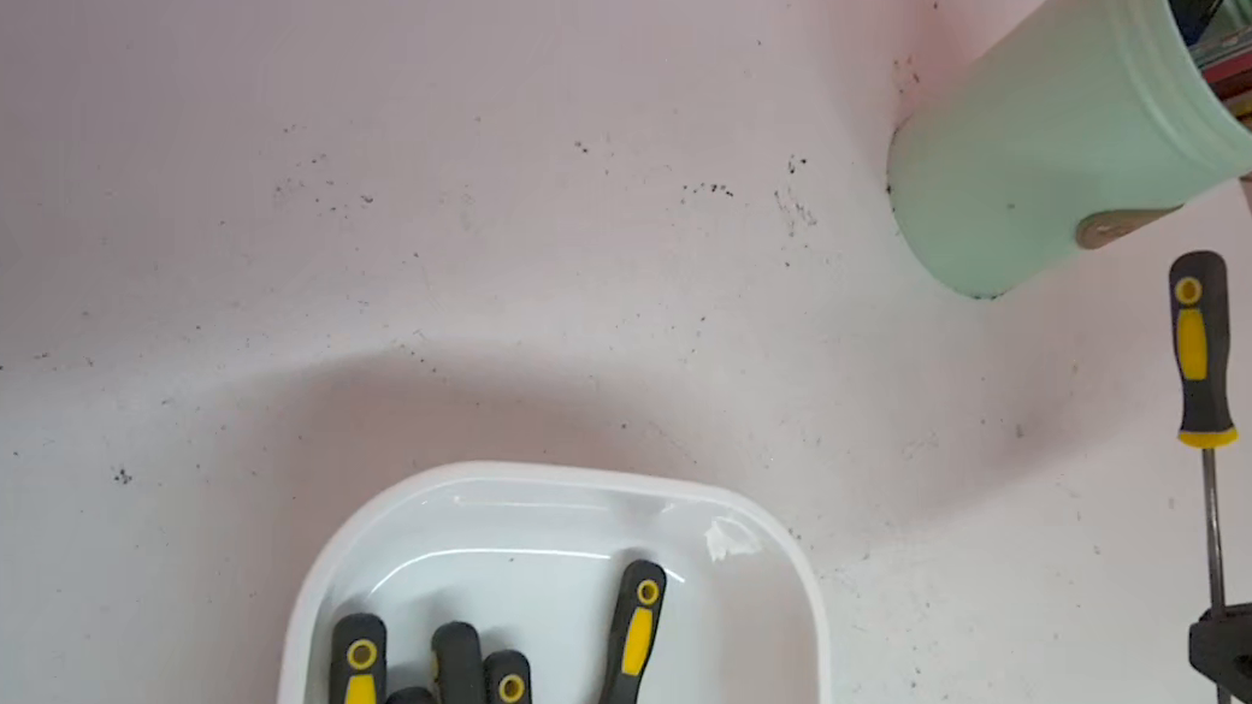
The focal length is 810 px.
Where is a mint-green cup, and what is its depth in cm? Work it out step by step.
Pixel: (1085, 130)
Edges: (1022, 20), (1177, 206)
Apparent size = √((1177 − 1022)² + (206 − 20)²) = 242 px
Real size ≈ 10.1 cm
Distance = focal length × real size ÷ apparent size = 810 × 10.1 ÷ 242 = 33.8 cm
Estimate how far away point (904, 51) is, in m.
0.46
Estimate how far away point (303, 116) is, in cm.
29.6
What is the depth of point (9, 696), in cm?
22.4
